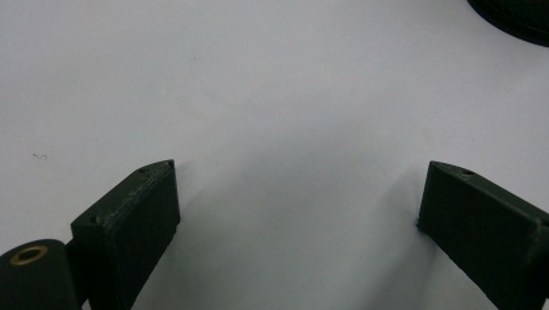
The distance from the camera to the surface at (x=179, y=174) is 0.113 m.
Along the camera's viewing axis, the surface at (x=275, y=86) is 0.132 m out.
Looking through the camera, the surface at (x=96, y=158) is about 0.116 m away.
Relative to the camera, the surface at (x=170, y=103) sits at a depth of 0.128 m.
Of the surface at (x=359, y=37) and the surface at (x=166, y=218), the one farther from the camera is the surface at (x=359, y=37).
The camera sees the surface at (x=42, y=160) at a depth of 0.115 m.
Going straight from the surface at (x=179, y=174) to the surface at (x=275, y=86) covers 0.058 m.
